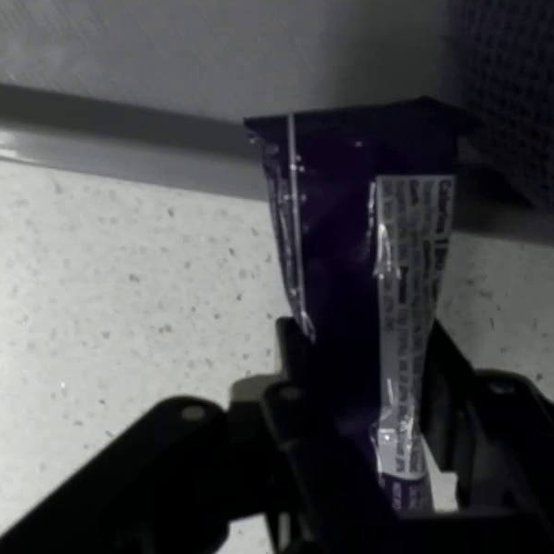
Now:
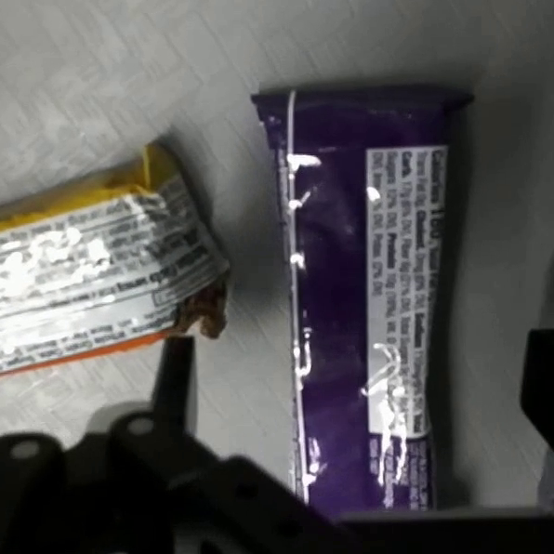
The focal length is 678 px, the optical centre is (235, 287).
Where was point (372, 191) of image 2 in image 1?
moved
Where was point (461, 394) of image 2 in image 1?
out of view
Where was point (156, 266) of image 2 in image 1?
out of view
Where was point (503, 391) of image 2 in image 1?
out of view
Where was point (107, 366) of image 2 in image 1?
out of view
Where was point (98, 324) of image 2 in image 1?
out of view
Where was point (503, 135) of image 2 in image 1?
out of view
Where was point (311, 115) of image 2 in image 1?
moved
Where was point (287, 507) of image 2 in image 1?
on the gripper
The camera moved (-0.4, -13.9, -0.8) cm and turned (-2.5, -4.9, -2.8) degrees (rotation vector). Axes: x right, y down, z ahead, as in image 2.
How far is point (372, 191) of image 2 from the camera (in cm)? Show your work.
In image 1: it moved, so can't triangulate
Depth by eye ~ 15.4 cm
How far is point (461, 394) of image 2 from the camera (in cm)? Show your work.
In image 1: out of view, so can't triangulate
Depth by eye ~ 18.9 cm
